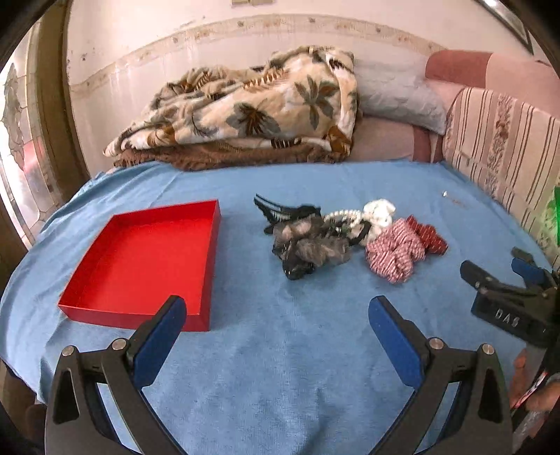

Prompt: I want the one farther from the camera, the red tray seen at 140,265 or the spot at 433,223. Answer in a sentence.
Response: Between the spot at 433,223 and the red tray seen at 140,265, the one that lies farther from the camera is the spot at 433,223.

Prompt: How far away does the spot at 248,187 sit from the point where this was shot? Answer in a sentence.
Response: The spot at 248,187 has a depth from the camera of 48.3 cm.

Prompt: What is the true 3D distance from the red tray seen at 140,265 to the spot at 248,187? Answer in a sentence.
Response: As the crow flies, the red tray seen at 140,265 to the spot at 248,187 is 29.2 cm.

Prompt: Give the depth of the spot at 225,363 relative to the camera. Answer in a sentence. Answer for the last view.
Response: Seen from the camera, the spot at 225,363 lies at a depth of 18.0 cm.

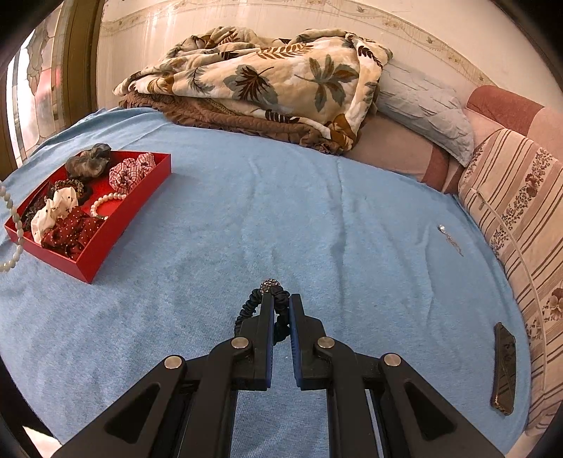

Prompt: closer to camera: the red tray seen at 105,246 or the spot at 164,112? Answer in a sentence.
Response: Between the red tray seen at 105,246 and the spot at 164,112, the one more in the foreground is the red tray seen at 105,246.

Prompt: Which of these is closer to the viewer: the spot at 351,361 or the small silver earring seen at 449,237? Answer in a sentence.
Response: Of the two, the spot at 351,361 and the small silver earring seen at 449,237, the one nearest the camera is the spot at 351,361.

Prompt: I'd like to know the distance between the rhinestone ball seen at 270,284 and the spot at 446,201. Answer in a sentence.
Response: The straight-line distance between the rhinestone ball seen at 270,284 and the spot at 446,201 is 64.2 cm.

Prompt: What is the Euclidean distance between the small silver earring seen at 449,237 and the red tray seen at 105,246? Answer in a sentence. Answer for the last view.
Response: The Euclidean distance from the small silver earring seen at 449,237 to the red tray seen at 105,246 measures 57.9 cm.

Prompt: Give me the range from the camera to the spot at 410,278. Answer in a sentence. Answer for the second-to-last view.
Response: From where the picture was taken, the spot at 410,278 is about 25.1 cm away.

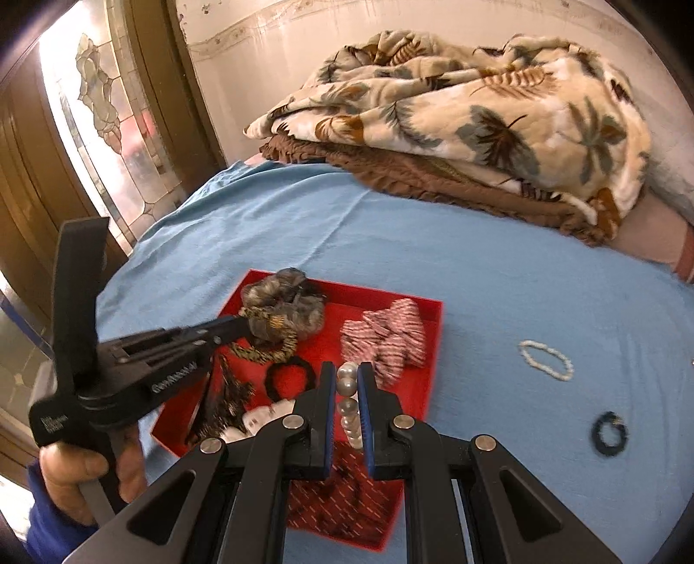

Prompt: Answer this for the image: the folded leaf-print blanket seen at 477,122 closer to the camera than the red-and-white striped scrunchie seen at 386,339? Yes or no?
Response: no

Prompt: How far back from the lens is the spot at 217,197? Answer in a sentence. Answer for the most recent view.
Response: The camera is separated from the spot at 217,197 by 53.7 cm.

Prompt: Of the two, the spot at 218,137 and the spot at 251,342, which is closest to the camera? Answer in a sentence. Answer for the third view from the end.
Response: Of the spot at 218,137 and the spot at 251,342, the one in front from the camera's view is the spot at 251,342.

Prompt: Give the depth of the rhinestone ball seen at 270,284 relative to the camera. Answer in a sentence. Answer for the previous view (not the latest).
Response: The rhinestone ball seen at 270,284 is at a depth of 14.3 cm.

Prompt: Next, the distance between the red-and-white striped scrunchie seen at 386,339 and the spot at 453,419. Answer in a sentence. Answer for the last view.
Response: The straight-line distance between the red-and-white striped scrunchie seen at 386,339 and the spot at 453,419 is 10.1 cm.

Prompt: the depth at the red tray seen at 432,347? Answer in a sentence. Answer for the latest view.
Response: The camera sees the red tray seen at 432,347 at a depth of 24.4 cm.

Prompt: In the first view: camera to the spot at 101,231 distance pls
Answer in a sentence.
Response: The camera sees the spot at 101,231 at a depth of 30.3 cm.

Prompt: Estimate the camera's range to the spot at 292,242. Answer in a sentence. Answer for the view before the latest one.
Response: The spot at 292,242 is at a depth of 26.2 cm.

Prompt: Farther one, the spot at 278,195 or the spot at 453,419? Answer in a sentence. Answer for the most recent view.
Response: Measured from the camera, the farther of the spot at 278,195 and the spot at 453,419 is the spot at 278,195.

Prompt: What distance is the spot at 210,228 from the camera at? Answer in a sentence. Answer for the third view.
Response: The distance between the lens and the spot at 210,228 is 48.7 cm.

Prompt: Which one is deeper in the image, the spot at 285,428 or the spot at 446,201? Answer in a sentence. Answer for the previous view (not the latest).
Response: Between the spot at 446,201 and the spot at 285,428, the object deeper in the scene is the spot at 446,201.

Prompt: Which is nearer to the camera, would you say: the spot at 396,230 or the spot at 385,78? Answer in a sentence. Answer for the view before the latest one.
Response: Of the spot at 396,230 and the spot at 385,78, the lower depth value goes to the spot at 396,230.

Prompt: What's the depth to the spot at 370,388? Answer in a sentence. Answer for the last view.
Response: The z-distance from the camera to the spot at 370,388 is 10.1 cm.

